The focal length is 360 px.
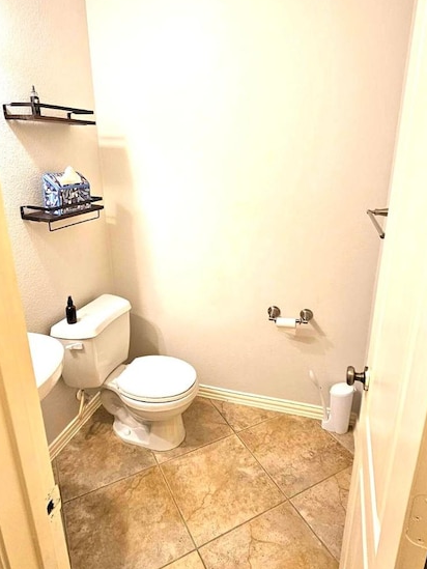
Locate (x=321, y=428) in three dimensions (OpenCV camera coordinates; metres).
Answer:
(0.61, 0.81, 2.14)

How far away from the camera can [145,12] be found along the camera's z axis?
169 cm

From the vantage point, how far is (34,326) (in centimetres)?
171

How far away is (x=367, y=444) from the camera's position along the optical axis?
3.28 ft

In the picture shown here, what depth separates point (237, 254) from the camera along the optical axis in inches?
78.7

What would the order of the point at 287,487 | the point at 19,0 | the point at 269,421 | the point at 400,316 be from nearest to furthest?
the point at 400,316 < the point at 19,0 < the point at 287,487 < the point at 269,421

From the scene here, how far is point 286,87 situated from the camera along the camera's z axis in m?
1.65

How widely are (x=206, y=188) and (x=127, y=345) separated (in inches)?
39.8

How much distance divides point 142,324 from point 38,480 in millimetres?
1732

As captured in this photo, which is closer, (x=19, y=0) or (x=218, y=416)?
(x=19, y=0)

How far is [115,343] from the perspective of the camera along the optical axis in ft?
6.55

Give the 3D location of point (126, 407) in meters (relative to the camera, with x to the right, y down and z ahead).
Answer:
(-0.47, 0.67, 2.02)

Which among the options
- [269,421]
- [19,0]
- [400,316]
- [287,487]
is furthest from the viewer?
[269,421]

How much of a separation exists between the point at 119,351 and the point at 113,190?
93 centimetres

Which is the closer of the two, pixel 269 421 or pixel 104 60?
pixel 104 60

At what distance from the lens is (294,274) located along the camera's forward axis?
6.40 feet

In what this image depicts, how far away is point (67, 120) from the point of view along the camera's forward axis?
5.30 ft

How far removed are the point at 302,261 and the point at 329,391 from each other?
776mm

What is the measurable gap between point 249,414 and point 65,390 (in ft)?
3.51

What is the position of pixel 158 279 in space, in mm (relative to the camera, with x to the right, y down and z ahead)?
(-339, -37, 2191)

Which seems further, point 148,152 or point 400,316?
point 148,152

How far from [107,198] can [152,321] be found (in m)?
0.81

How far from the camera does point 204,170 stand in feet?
6.19
